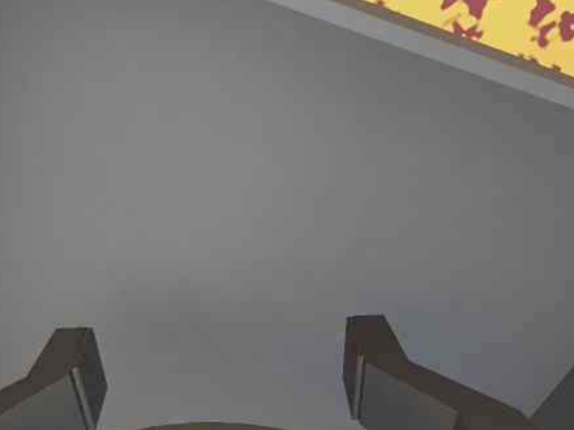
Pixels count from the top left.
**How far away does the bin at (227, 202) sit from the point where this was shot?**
The camera sees the bin at (227, 202) at a depth of 6.6 inches.

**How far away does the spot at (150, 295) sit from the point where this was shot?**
The camera sees the spot at (150, 295) at a depth of 7.1 inches.

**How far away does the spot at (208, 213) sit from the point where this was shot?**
The camera sees the spot at (208, 213) at a depth of 6.6 inches.

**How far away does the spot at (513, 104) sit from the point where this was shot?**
The camera sees the spot at (513, 104) at a depth of 6.2 inches.

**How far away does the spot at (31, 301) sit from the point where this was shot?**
The camera sees the spot at (31, 301) at a depth of 7.1 inches.

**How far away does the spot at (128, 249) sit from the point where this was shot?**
The camera sees the spot at (128, 249) at a depth of 6.8 inches.

